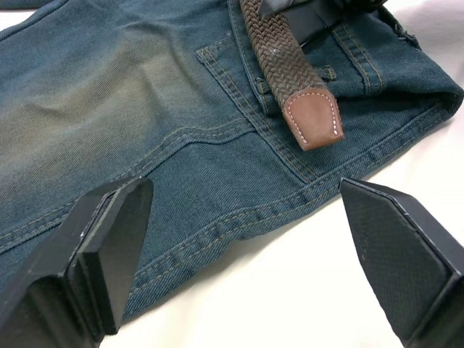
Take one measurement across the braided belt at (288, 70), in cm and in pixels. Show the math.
Physical span ≈ 2.9 cm
Edge pixels: (267, 81), (308, 61)
Apparent span = √((308 - 267)² + (81 - 61)²) = 46 px
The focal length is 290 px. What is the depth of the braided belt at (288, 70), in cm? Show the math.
Depth = focal length × physical span / apparent span = 290 × 2.9 / 46 = 18.3 cm
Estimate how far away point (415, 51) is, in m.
0.196
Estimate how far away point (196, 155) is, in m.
0.200
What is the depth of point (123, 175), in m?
0.205
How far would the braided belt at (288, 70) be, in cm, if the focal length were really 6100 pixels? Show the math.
Depth = focal length × physical span / apparent span = 6100 × 2.9 / 46 = 384.6 cm
